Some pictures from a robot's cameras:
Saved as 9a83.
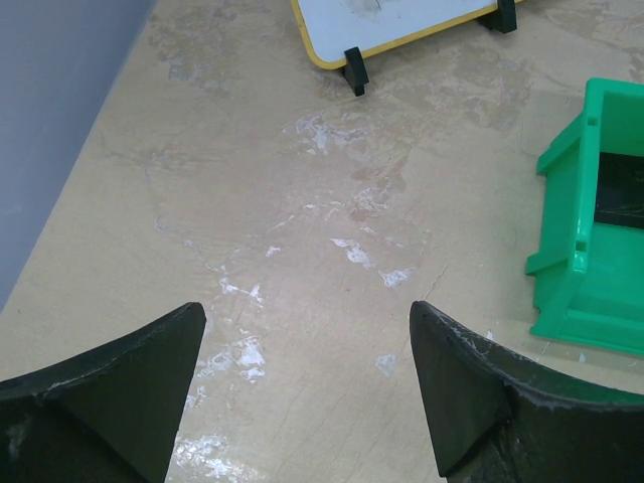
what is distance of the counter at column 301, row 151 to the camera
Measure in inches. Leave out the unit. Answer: 14.2
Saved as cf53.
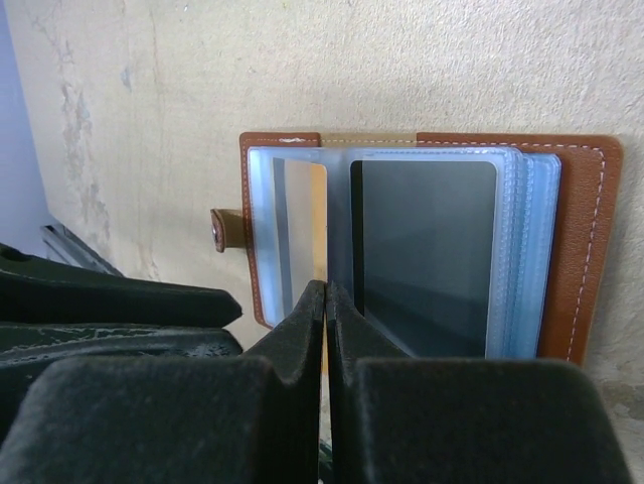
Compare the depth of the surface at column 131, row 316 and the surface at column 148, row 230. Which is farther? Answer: surface at column 148, row 230
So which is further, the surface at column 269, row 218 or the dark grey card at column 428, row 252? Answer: surface at column 269, row 218
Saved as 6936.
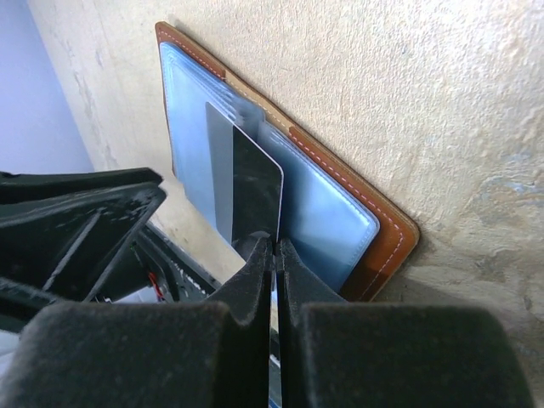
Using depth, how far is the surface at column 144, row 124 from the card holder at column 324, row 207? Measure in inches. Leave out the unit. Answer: 8.3
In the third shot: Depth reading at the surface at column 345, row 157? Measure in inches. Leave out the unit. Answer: 4.3
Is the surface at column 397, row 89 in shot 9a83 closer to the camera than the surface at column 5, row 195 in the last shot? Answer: nope
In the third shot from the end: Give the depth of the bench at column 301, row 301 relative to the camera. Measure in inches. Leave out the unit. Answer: 13.0
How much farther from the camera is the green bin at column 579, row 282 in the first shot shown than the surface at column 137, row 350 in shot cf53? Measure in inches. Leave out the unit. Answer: 5.2
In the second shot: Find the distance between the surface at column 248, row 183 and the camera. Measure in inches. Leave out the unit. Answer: 7.5
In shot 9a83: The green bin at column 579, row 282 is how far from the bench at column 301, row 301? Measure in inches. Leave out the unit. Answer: 7.9
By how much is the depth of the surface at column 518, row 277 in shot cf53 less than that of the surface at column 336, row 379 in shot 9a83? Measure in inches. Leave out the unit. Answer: 8.0
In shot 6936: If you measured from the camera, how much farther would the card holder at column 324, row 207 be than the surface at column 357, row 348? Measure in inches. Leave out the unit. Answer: 3.3
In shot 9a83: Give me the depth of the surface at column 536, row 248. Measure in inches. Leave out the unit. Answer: 12.8
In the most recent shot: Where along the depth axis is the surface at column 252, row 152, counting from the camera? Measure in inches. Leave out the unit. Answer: 5.1
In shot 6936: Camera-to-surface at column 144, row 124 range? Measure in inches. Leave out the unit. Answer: 10.6
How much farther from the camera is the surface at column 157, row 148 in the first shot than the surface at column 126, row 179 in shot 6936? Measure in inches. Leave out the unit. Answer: 6.8
